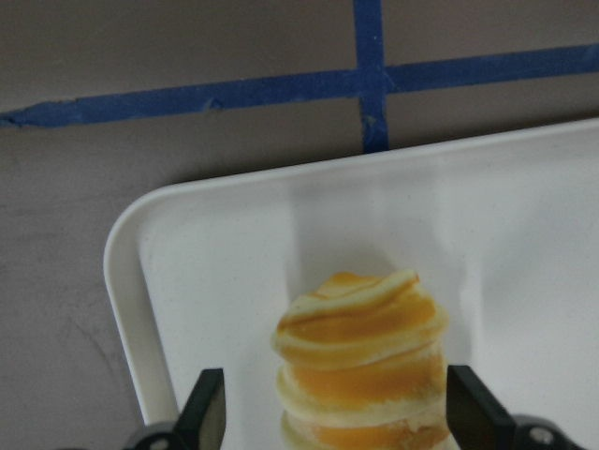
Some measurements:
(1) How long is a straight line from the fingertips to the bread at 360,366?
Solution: 2.0cm
